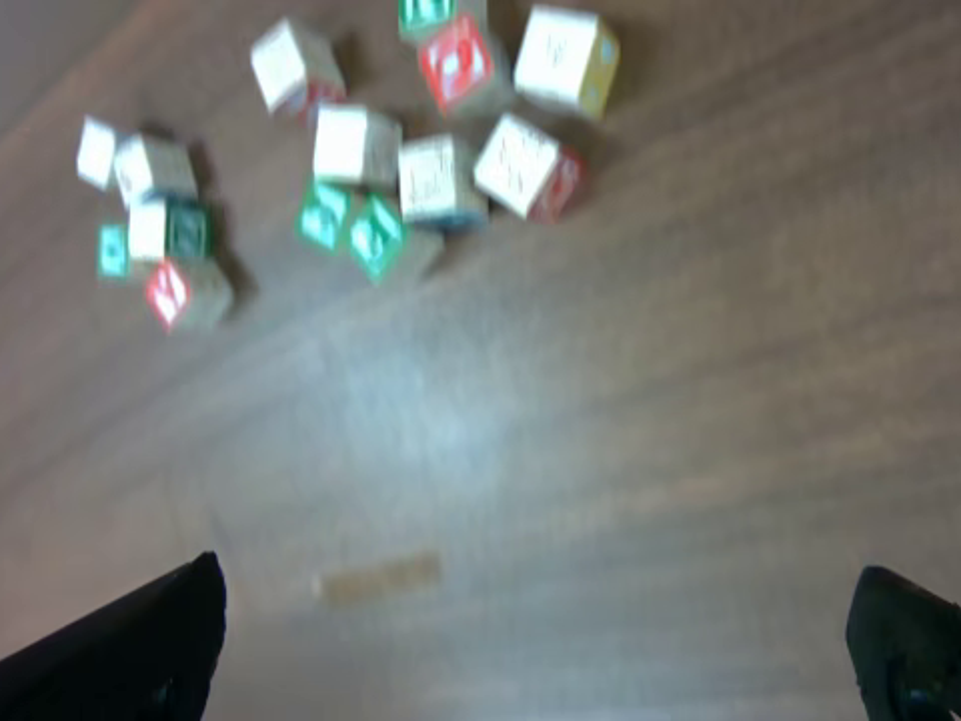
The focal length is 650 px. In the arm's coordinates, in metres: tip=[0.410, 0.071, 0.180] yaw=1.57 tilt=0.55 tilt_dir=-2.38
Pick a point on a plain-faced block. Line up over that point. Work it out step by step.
Plain-faced block: at (295, 67)
Where the gripper would land: (716, 426)
Error right in the picture ~ -0.198 m
Error up in the picture ~ 0.168 m
Picture right, in the arm's axes = (cos(yaw), sin(yaw)) = (cos(1.57), sin(1.57)) = (0.001, 1.000)
Picture up, in the arm's axes = (-sin(yaw), cos(yaw)) = (-1.000, 0.001)
Move = error right * picture right + error up * picture up = -0.198 * (0.001, 1.000) + 0.168 * (-1.000, 0.001) = (-0.168, -0.198) m
New position = tip + move = (0.410, 0.071) + (-0.168, -0.198) = (0.242, -0.127) m
Length of the move = sqrt((-0.168)**2 + (-0.198)**2) = 0.260 m
Lined up already (within 0.02 m)? 0.260 >= 0.02, so no
